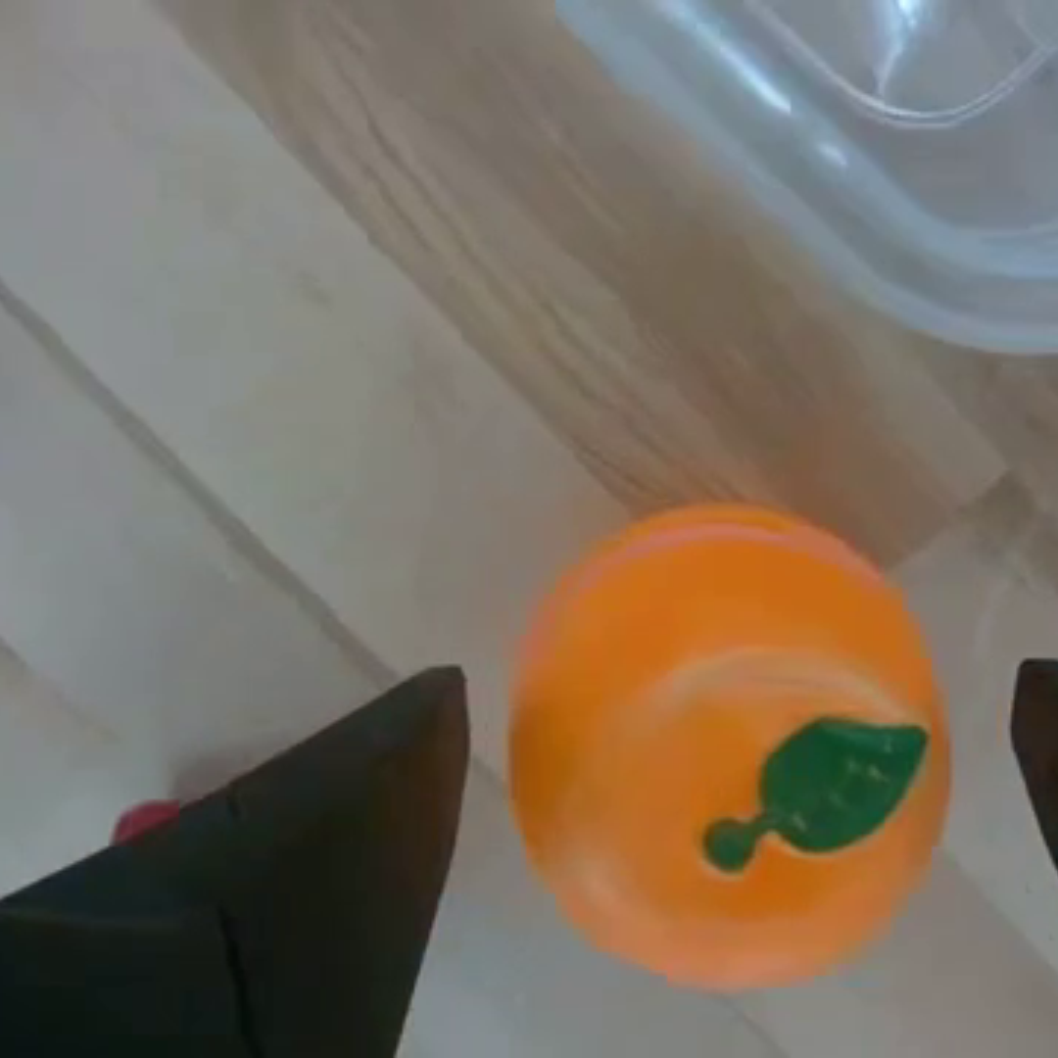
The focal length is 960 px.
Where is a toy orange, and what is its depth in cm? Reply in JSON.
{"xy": [730, 739], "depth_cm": 9.6}
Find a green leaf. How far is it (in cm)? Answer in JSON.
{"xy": [841, 765], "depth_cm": 9.5}
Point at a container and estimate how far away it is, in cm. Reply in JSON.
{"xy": [1050, 166], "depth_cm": 12.1}
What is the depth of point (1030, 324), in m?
0.08
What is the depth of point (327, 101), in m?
0.13
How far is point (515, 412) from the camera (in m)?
0.13
